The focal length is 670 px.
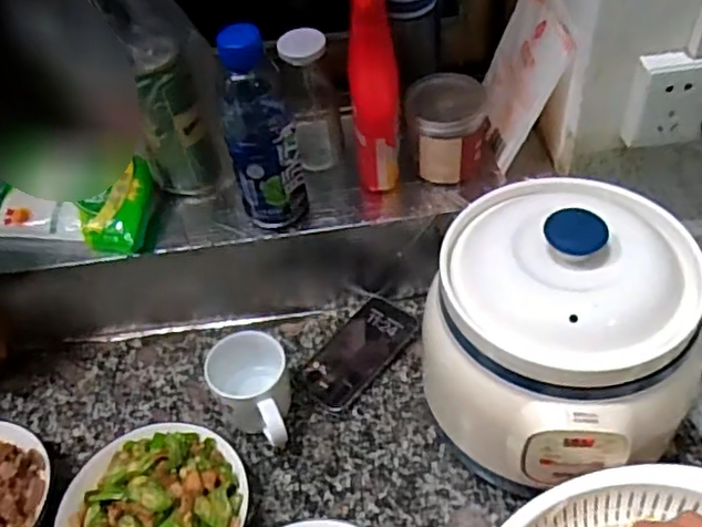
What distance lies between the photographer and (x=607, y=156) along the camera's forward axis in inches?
26.36

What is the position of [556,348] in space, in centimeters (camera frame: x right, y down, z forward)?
(15.3, 6.3, 50.1)

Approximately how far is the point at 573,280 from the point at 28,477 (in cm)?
53.8

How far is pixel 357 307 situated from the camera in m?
0.796

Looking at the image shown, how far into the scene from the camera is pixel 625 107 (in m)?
0.626

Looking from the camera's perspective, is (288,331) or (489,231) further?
(288,331)

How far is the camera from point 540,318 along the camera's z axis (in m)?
0.506

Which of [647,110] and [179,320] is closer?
[647,110]

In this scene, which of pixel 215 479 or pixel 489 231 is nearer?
pixel 489 231

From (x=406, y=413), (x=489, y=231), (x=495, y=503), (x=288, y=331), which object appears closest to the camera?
(x=489, y=231)

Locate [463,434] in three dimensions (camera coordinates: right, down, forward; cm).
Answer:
(10.7, 16.3, 64.0)

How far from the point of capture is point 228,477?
24.79 inches

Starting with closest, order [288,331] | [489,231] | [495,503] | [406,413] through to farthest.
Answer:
1. [489,231]
2. [495,503]
3. [406,413]
4. [288,331]

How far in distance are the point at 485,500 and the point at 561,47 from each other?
1.405 ft

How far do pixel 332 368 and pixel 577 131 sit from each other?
348 millimetres

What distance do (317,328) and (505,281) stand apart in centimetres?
30.1

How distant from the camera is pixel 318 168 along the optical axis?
780 mm

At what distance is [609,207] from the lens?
558 millimetres

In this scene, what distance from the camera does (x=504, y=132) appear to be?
71.6 cm

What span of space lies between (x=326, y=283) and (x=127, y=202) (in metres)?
0.245

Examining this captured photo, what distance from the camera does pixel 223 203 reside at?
757 mm

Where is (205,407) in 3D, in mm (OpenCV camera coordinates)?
(-155, 154, 717)

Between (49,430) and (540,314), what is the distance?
1.715 ft
